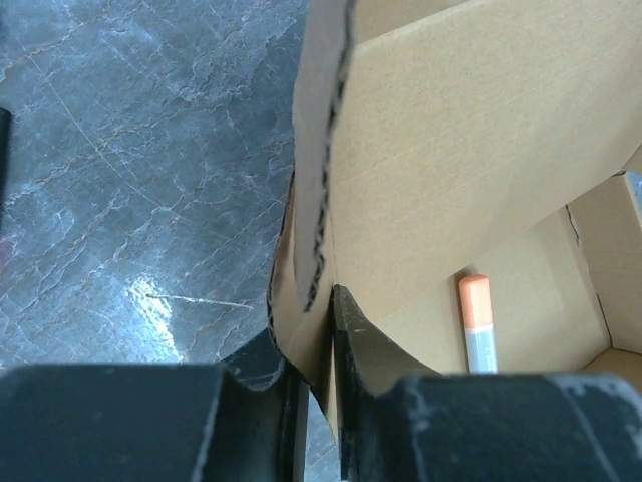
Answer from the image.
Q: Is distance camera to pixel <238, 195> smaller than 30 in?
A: yes
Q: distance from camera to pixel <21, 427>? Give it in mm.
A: 32 mm
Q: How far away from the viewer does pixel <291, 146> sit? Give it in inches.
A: 11.0 in
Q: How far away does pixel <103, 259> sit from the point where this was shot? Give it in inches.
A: 9.7 in
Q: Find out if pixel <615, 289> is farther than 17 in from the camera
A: no
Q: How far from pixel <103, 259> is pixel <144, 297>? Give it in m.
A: 0.035 m
